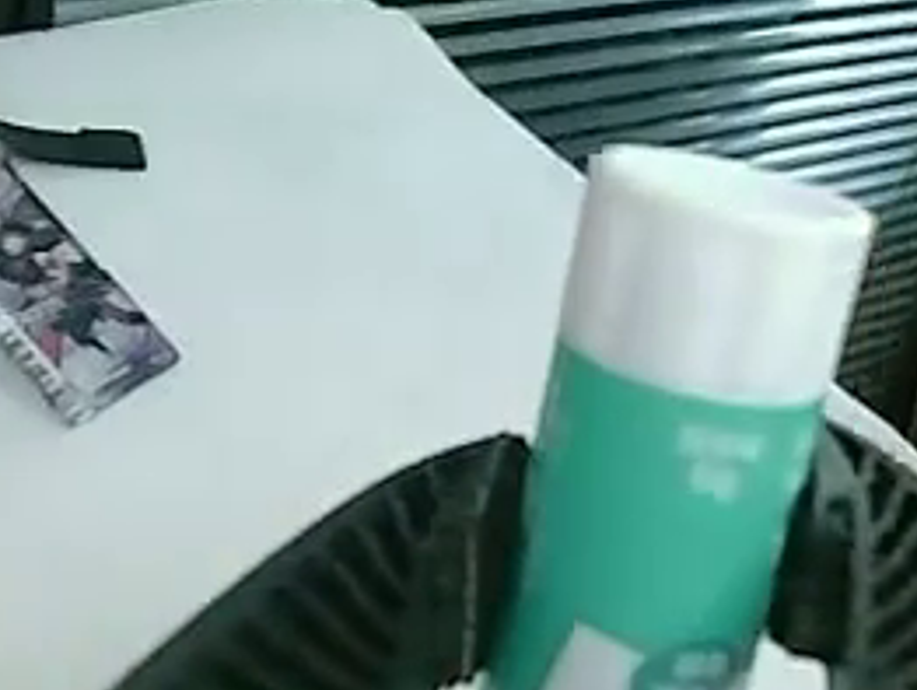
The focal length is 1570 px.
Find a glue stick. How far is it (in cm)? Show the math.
Location: (670, 558)
Endpoints: (511, 585), (760, 640)
Size in the image = sqrt((760 - 511)^2 + (640 - 585)^2) = 255 px
True size ≈ 2.0 cm
Depth = focal length * true size / size in the image = 1570 * 2.0 / 255 = 12.3 cm
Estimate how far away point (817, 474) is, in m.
0.127
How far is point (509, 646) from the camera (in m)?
0.126
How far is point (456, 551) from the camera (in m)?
0.115
